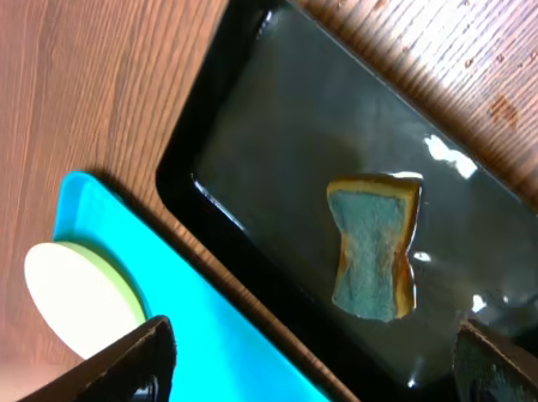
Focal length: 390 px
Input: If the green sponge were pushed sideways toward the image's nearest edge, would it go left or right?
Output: right
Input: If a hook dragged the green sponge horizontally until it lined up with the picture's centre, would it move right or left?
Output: left
